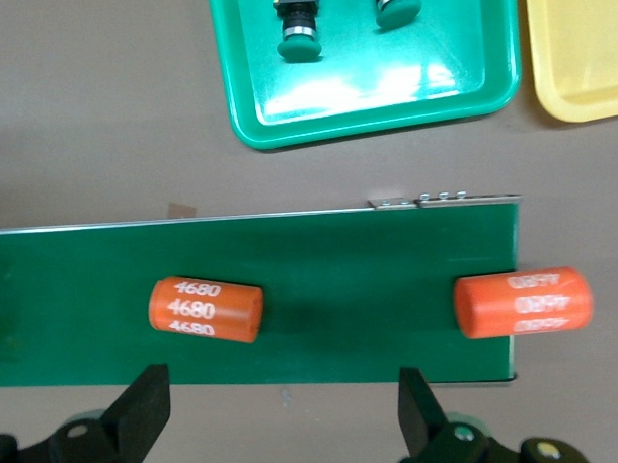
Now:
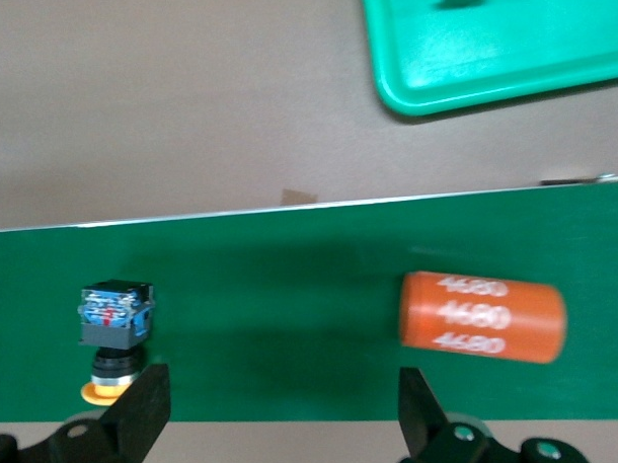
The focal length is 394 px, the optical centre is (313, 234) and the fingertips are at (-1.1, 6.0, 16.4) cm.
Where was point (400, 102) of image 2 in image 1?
[250, 139]
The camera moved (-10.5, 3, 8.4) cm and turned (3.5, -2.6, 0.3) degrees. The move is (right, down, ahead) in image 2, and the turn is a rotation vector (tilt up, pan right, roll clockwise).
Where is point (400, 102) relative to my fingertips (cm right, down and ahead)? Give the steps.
Match in image 1: (250, 139)
Lens distortion: small
Corrected for the turn = (250, 139) rotated by (-3.5, 2.6, -0.3) degrees = (268, 165)
Disparity in x = 268 − 400 = -132 px
Pixels from centre = 268 − 313 = -45 px
Depth = (focal length × move right − pixels from centre × move ahead) ÷ disparity = (394 × (-10.5) − (-45) × 8.4) ÷ (-132) = (-4137 − (-378)) ÷ (-132) = -3759 ÷ (-132) = 28.5 cm
Right of the camera = (x − centre x) × depth ÷ focal length = (400 − 313) × 28.5 ÷ 394 = 6.3 cm
Down from the camera = (y − centre y) × depth ÷ focal length = (102 − 234) × 28.5 ÷ 394 = -9.5 cm
Offset = (right, down, depth) − fingertips = (6.3, -9.5, 28.5) − (-1.1, 6.0, 16.4) = (7.4, -15.5, 12.1) cm
If I closed now, would that point be between the fingertips? no
